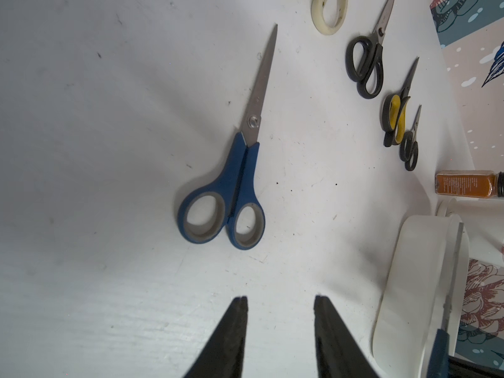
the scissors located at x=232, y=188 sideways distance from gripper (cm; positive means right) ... -3.6
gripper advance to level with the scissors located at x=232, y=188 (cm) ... 7.4
